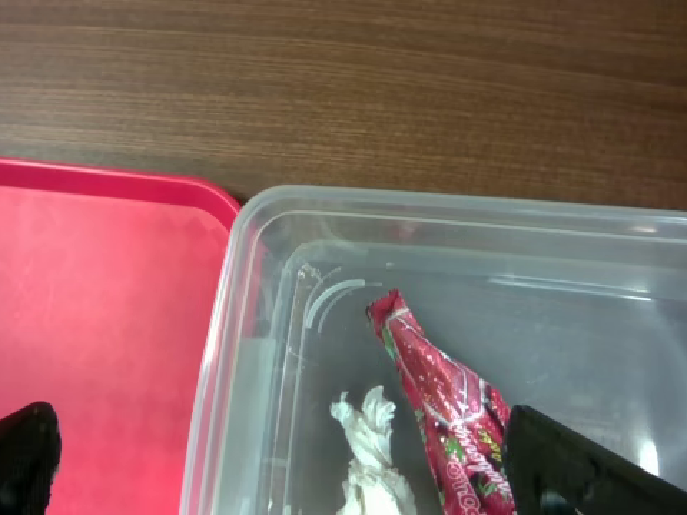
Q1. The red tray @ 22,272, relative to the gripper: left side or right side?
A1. left

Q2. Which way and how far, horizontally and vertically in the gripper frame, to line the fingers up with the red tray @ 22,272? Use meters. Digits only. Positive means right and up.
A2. -0.155, -0.052

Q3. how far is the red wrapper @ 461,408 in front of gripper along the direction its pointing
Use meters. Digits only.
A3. 0.093

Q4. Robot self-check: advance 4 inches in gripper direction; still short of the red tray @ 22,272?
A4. Yes

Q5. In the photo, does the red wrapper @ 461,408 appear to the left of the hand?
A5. No

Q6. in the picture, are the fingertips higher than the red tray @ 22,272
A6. No

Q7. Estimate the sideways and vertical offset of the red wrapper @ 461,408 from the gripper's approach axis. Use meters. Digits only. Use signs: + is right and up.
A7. 0.083, -0.081

